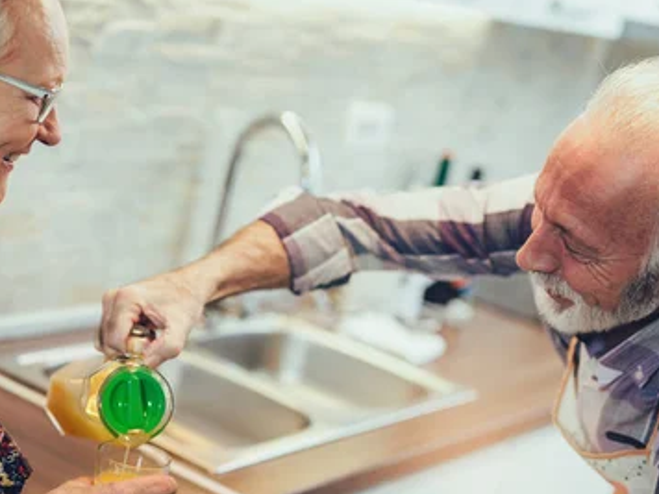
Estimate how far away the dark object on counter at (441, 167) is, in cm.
306.6
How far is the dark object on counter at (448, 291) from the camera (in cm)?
313.1
